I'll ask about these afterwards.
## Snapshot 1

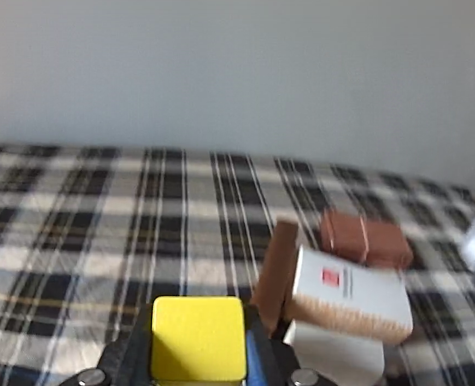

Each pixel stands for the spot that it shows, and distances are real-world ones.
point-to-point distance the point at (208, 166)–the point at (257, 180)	0.050 m
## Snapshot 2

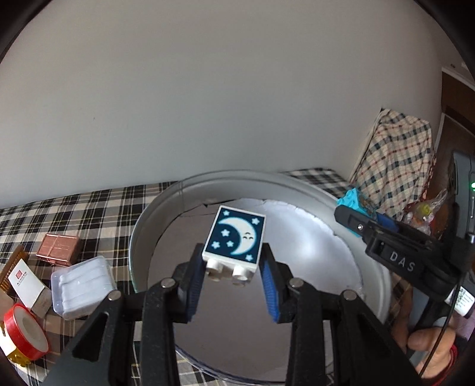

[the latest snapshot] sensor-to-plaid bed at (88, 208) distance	0.237 m
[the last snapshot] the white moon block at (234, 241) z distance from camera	0.106 m
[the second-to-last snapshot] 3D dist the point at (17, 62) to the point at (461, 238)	0.519 m
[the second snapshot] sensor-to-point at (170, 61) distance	0.221 m
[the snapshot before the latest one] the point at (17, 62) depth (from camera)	0.290 m
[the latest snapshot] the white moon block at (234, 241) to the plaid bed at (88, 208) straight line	0.276 m
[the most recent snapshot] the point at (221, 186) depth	0.275 m
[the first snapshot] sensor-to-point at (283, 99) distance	0.358 m
